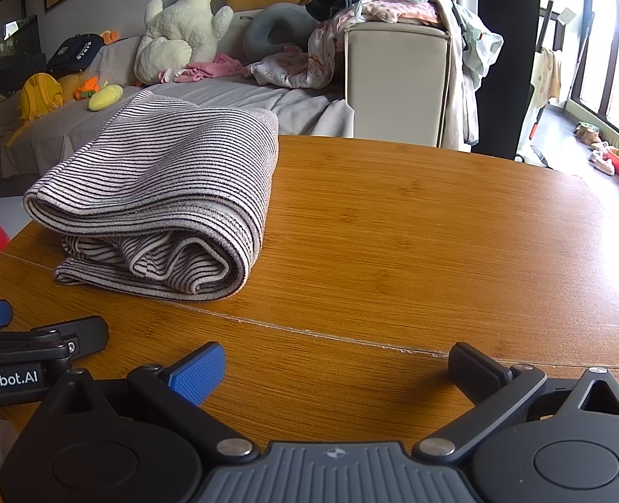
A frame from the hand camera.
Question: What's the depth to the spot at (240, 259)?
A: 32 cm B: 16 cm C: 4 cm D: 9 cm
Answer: B

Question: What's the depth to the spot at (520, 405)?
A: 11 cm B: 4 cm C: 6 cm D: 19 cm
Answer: C

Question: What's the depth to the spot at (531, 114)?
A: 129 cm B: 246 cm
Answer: A

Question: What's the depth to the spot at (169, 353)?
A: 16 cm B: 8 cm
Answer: A

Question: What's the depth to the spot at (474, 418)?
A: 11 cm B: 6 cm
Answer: B

